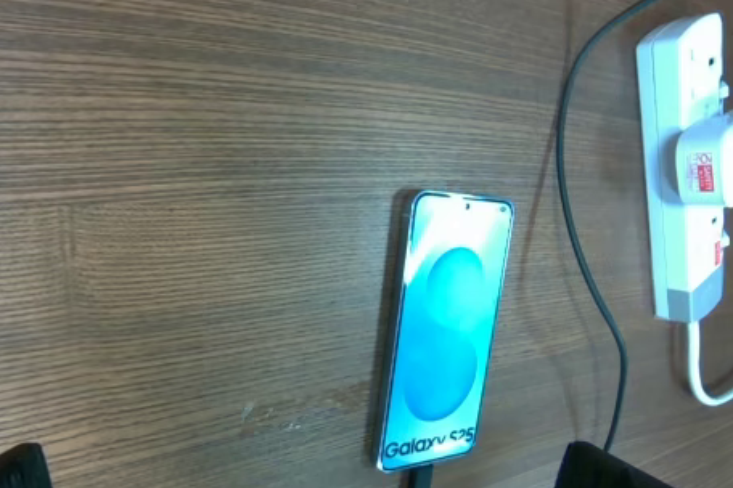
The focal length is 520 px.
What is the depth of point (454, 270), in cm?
26.5
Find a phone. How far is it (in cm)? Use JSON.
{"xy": [454, 256], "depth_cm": 26.3}
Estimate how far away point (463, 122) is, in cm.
26.2
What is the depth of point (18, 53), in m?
0.165
